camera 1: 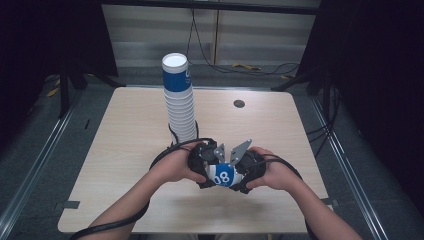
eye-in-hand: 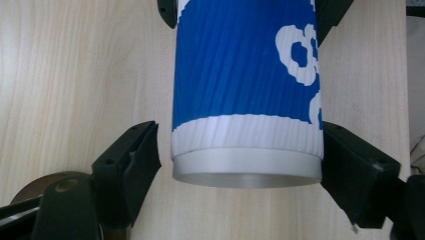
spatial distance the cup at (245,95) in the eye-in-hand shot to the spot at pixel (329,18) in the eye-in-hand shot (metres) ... 0.076
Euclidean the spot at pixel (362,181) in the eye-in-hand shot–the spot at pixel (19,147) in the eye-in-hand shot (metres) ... 0.264
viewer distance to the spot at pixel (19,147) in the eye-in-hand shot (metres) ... 0.202
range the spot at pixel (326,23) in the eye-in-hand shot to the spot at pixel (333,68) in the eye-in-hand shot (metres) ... 0.092
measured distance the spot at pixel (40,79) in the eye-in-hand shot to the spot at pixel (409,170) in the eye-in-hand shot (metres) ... 0.333
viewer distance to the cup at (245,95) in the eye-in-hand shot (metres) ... 0.061
